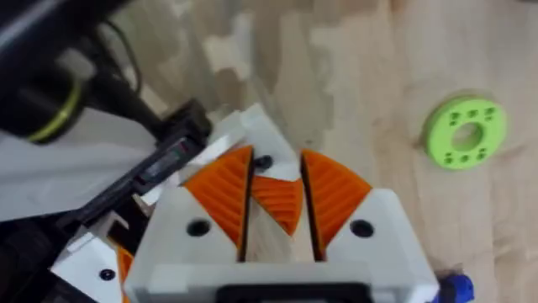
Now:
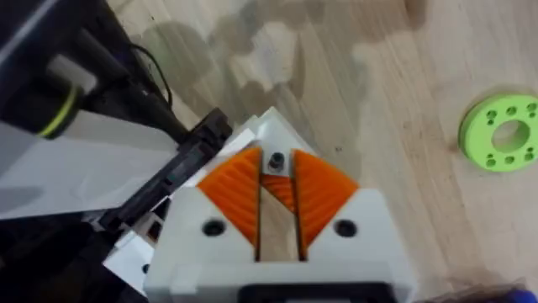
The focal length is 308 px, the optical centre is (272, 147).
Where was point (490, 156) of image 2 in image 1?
[448, 154]
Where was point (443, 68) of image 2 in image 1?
[416, 69]
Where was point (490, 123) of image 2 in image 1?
[452, 124]
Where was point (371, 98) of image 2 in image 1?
[346, 93]
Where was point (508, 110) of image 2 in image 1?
[469, 113]
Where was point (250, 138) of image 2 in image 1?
[238, 136]
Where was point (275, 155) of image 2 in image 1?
[264, 154]
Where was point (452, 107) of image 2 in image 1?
[420, 106]
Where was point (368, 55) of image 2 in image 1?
[347, 50]
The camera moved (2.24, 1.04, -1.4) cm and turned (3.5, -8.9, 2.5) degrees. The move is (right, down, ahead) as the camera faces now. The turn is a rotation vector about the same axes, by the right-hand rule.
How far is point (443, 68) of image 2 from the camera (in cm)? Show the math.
Match in image 1: (416, 69)
Lens distortion: small
With the camera's turn undone = (416, 69) rotated by (-3.5, 8.9, -2.5) degrees = (473, 75)
Disparity in x = 473 − 443 = 30 px
Pixels from centre = 473 − 272 = 201 px
Depth = (focal length × move right − pixels from centre × move ahead) / disparity = (308 × 2.24 − 201 × (-1.4)) / 30 = (689.92 − (-281.4)) / 30 = 971.32 / 30 = 32.4 cm
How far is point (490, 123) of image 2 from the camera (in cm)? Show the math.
Match in image 1: (452, 124)
Lens distortion: small
With the camera's turn undone = (452, 124) rotated by (-3.5, 8.9, -2.5) degrees = (521, 132)
Disparity in x = 521 − 490 = 31 px
Pixels from centre = 521 − 272 = 249 px
Depth = (focal length × move right − pixels from centre × move ahead) / disparity = (308 × 2.24 − 249 × (-1.4)) / 31 = (689.92 − (-348.6)) / 31 = 1038.52 / 31 = 33.5 cm
